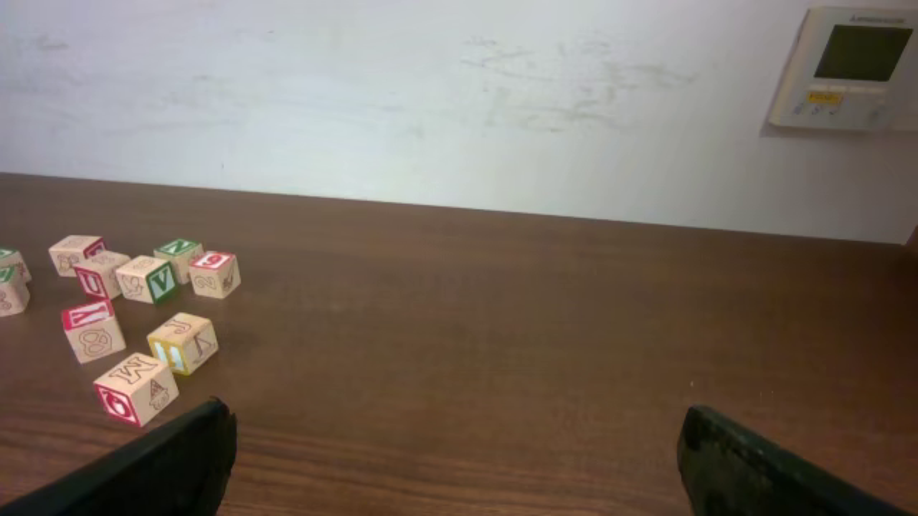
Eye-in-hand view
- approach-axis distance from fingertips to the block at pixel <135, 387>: 15.6 centimetres
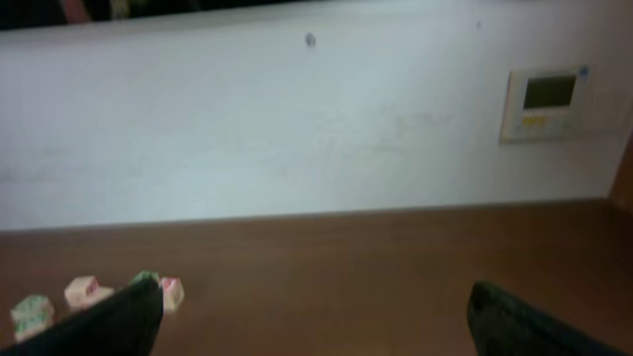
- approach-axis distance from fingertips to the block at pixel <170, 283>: 28.5 centimetres
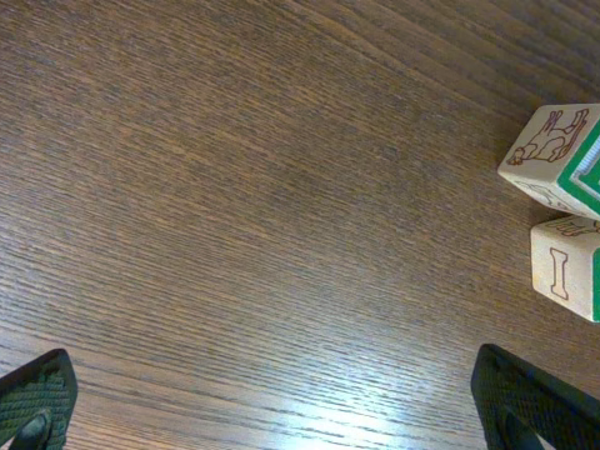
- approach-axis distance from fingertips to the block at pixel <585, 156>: 5.6 centimetres
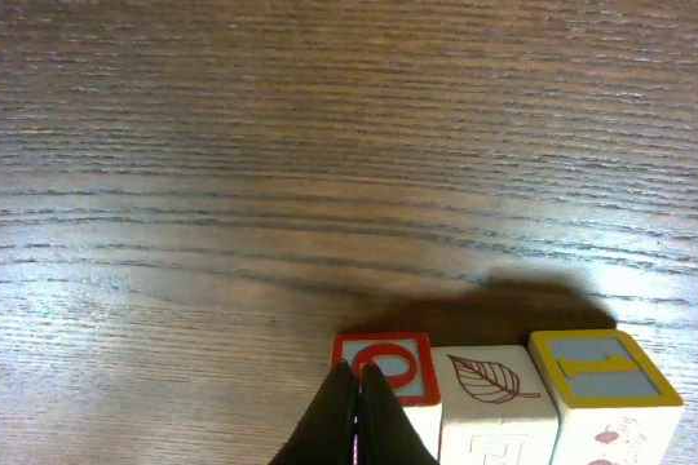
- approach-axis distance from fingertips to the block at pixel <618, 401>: 0.9 centimetres
